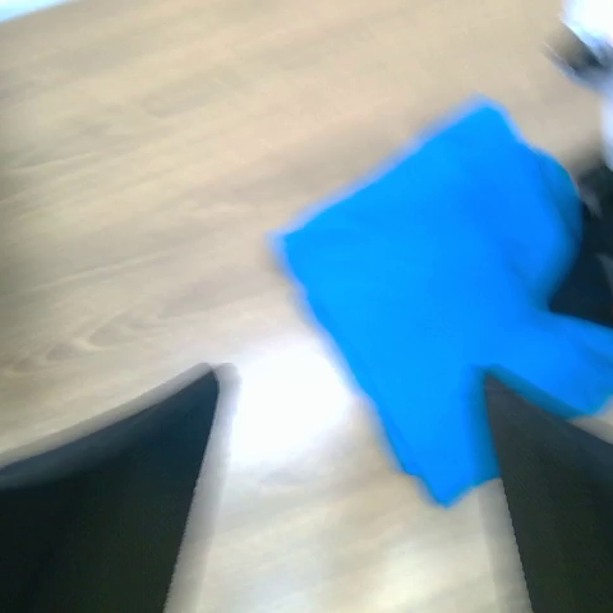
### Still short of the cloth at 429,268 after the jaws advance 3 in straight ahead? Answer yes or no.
Yes.

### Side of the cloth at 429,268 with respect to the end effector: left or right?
Right, no doubt.

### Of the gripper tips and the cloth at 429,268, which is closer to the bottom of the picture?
The gripper tips are closer to the bottom edge than the cloth at 429,268.

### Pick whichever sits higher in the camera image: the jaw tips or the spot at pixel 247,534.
The jaw tips are higher in the camera image.

